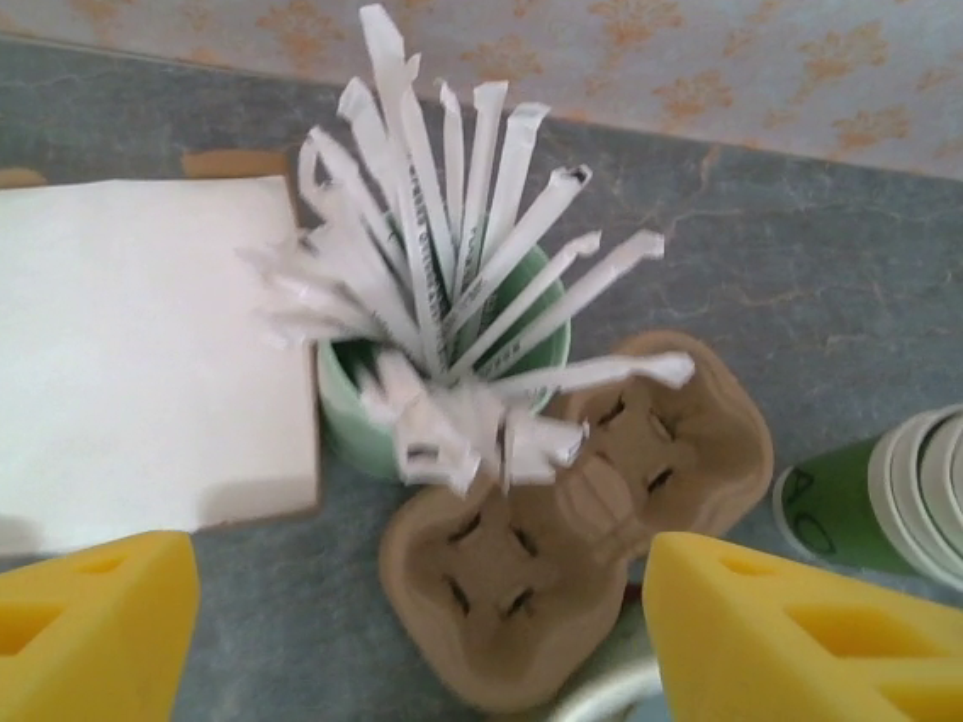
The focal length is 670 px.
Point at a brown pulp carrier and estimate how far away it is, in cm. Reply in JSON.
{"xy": [556, 534], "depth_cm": 33.7}
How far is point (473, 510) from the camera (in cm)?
34.7
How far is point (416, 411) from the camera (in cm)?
20.1
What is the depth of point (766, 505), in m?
0.428
